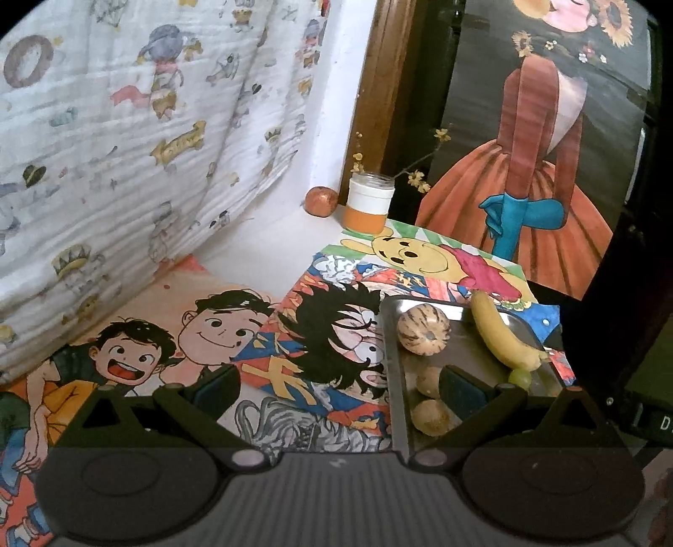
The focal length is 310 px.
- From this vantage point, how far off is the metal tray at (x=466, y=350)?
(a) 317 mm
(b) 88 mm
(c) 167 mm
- (a) 317 mm
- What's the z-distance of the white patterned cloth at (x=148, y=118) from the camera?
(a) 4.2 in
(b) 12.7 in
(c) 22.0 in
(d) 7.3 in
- (d) 7.3 in
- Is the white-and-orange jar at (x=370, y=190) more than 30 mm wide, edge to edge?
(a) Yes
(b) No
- (a) Yes
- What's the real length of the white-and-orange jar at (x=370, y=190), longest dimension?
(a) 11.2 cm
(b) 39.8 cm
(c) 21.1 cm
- (a) 11.2 cm
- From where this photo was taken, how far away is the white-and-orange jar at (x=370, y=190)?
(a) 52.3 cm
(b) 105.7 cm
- (a) 52.3 cm
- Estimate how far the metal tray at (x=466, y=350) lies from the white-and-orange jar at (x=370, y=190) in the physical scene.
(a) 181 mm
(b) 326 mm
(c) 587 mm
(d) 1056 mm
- (b) 326 mm
